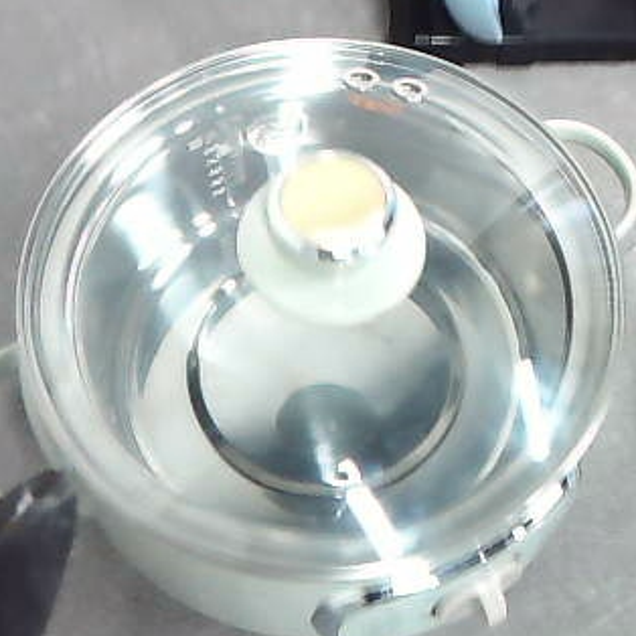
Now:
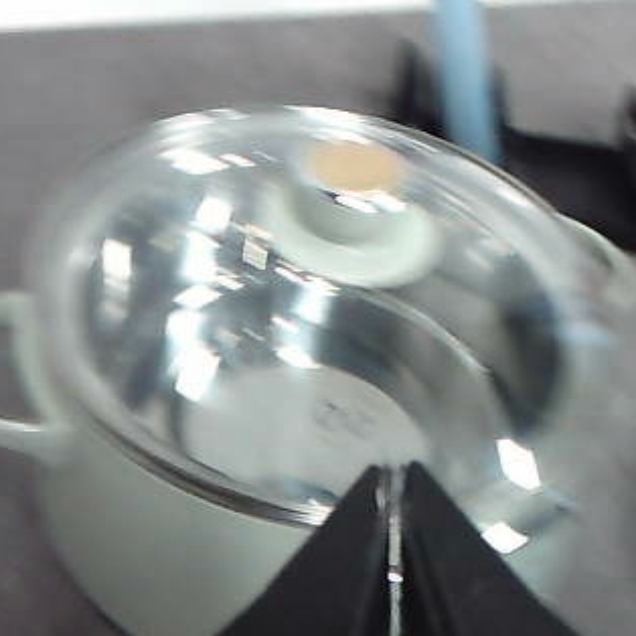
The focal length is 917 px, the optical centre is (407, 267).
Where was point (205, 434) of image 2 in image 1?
[225, 392]
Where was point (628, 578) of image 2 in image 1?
out of view
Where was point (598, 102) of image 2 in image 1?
out of view
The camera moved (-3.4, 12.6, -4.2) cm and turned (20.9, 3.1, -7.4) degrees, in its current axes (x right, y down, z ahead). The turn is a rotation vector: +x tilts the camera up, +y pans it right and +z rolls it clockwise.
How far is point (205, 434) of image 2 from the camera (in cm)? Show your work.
Same point in image 1: (225, 392)
Lens distortion: small
Without the rotation = (225, 392) rotated by (-20.9, -3.1, 7.4) degrees = (106, 738)
Shift in y = 738 − 434 = 304 px
Pixels from centre = 738 − 267 = 471 px
Depth = (focal length × move down − pixels from centre × move ahead) ÷ shift = (917 × 12.6 − 471 × (-4.2)) ÷ 304 = (11554.2 − (-1978.2)) ÷ 304 = 13532.4 ÷ 304 = 44.5 cm
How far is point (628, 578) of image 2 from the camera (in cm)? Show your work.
Same point in image 1: out of view, so can't triangulate
Depth by eye ≈ 46.9 cm
